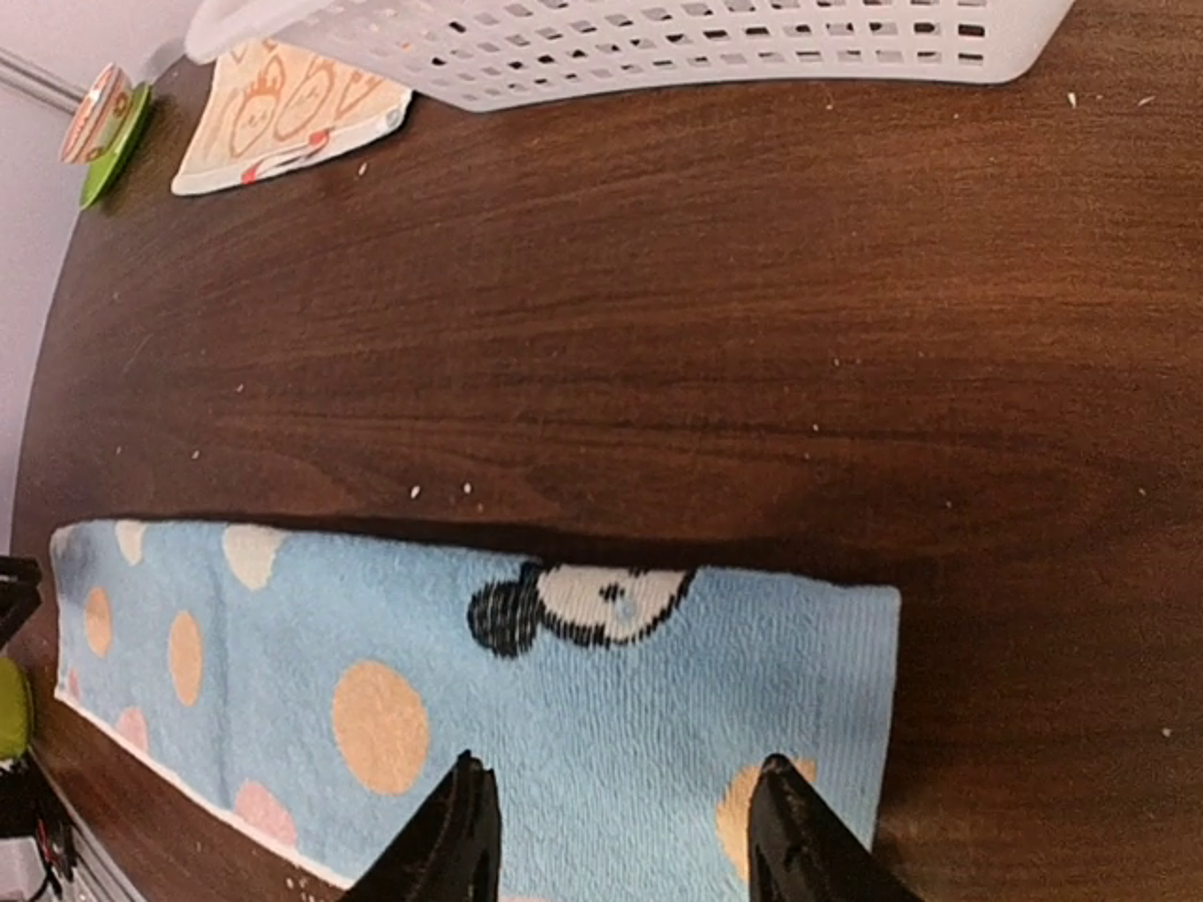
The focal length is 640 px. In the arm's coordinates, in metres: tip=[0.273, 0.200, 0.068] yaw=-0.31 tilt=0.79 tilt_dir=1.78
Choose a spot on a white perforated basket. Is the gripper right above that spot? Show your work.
White perforated basket: at (478, 55)
Where the gripper would land: (707, 738)
Gap right in the image ≈ -0.043 m
Gap up in the image ≈ 0.180 m
Image right, in the arm's axes = (cos(yaw), sin(yaw)) = (cos(-0.31), sin(-0.31)) = (0.952, -0.305)
Image up, in the arm's axes = (-sin(yaw), cos(yaw)) = (0.305, 0.952)
Move = gap right × image right + gap up × image up = -0.043 × (0.952, -0.305) + 0.180 × (0.305, 0.952) = (0.014, 0.184) m
Target = tip + move = (0.273, 0.200) + (0.014, 0.184) = (0.287, 0.384) m
Length of the move = √(0.014² + 0.184²) = 0.185 m
Lined up (within 0.02 m)? 0.185 ≥ 0.02, so no
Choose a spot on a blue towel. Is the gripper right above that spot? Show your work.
Blue towel: at (303, 677)
Where the gripper would land: (707, 738)
Gap right in the image ≈ -0.147 m
Gap up in the image ≈ 0.002 m
Image right, in the arm's axes = (cos(yaw), sin(yaw)) = (cos(-0.31), sin(-0.31)) = (0.952, -0.305)
Image up, in the arm's axes = (-sin(yaw), cos(yaw)) = (0.305, 0.952)
Move = gap right × image right + gap up × image up = -0.147 × (0.952, -0.305) + 0.002 × (0.305, 0.952) = (-0.139, 0.047) m
Target = tip + move = (0.273, 0.200) + (-0.139, 0.047) = (0.134, 0.247) m
Length of the move = √((-0.139)² + 0.047²) = 0.147 m
Lined up (within 0.02 m)? 0.147 ≥ 0.02, so no
